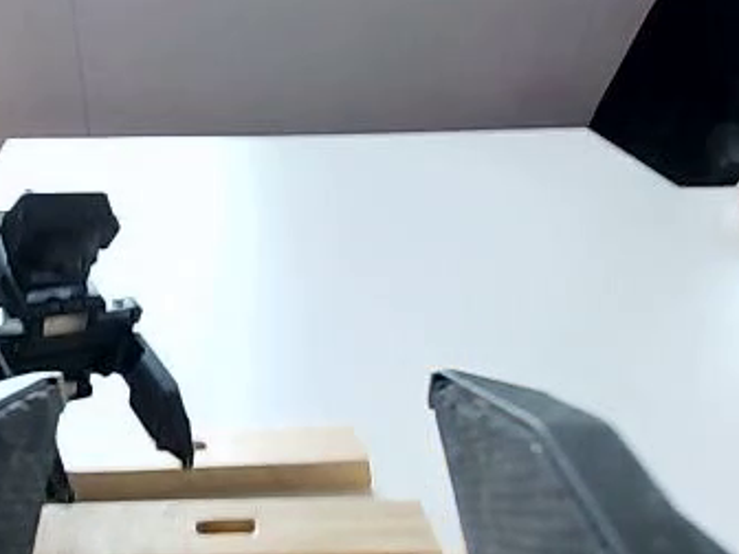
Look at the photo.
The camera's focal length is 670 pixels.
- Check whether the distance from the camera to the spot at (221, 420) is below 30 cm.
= no
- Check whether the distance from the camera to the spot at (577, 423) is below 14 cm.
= yes
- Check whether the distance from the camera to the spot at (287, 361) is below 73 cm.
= yes
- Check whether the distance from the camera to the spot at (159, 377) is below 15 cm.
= no
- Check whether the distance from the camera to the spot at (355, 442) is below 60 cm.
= yes
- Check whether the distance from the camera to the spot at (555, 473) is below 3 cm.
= no
